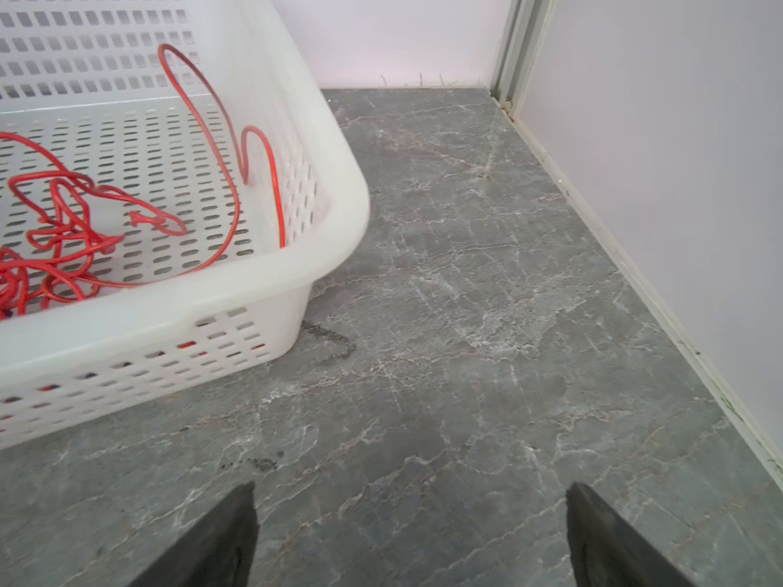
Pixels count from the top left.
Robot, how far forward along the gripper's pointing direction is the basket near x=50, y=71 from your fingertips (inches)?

around 10.5 inches

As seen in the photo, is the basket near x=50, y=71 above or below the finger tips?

above

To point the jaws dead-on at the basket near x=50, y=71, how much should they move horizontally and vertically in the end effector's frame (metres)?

0.280 metres left, then 0.115 metres up

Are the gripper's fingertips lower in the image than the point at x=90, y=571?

no

